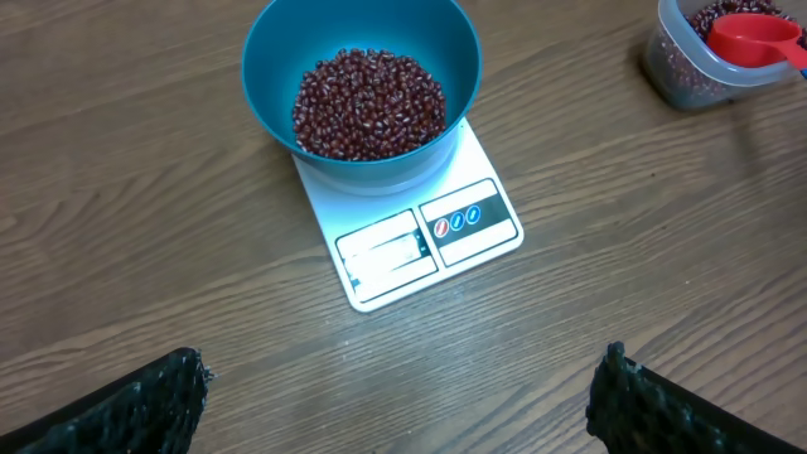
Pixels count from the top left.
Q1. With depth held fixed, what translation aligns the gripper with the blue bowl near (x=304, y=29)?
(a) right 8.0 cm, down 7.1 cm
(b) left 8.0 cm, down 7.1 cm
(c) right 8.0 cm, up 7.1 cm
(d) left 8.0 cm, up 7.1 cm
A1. (d)

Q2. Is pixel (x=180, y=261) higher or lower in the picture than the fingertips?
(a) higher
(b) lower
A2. (a)

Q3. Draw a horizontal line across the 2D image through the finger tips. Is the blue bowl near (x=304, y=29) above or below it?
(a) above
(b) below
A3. (a)

